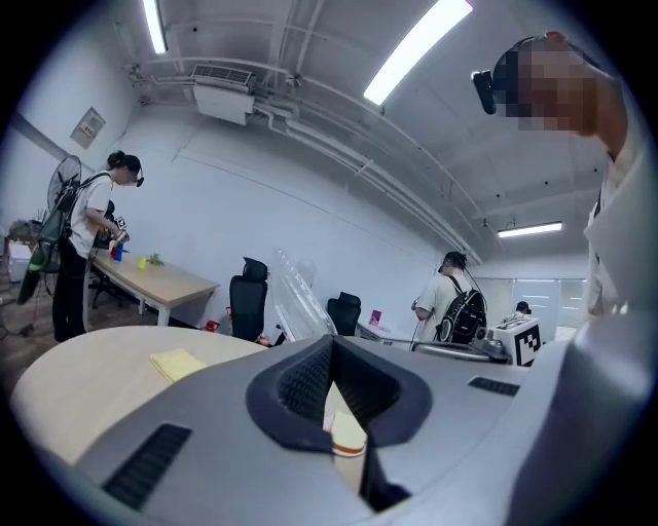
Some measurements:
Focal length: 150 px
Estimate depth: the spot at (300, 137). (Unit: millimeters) The camera is 1602 mm from the spot at (300, 137).
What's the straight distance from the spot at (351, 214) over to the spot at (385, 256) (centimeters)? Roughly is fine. roughly 87 cm
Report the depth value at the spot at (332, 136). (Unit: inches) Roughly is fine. The spot at (332, 136) sits about 79 in away.
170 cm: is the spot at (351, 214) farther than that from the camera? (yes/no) yes
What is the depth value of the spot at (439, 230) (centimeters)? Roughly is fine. That's 246 cm.
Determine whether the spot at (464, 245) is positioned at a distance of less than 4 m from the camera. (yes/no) yes
